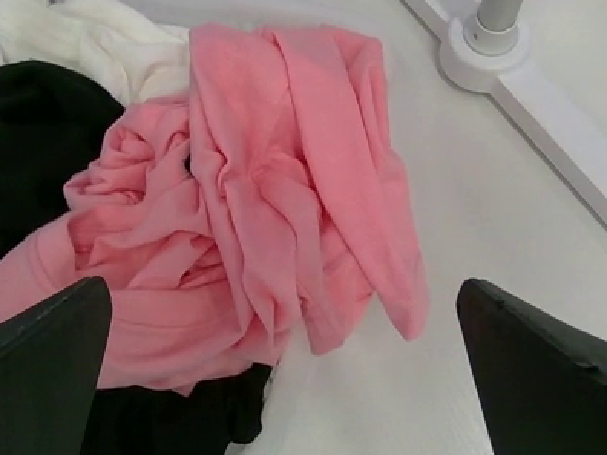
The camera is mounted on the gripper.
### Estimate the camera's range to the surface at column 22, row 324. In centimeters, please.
10.9

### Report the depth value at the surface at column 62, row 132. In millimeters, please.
296

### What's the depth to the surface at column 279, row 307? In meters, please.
0.245

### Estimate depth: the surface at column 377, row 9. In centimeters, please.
44.7

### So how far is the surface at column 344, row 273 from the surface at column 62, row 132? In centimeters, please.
15.7

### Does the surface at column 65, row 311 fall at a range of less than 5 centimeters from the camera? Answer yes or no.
no

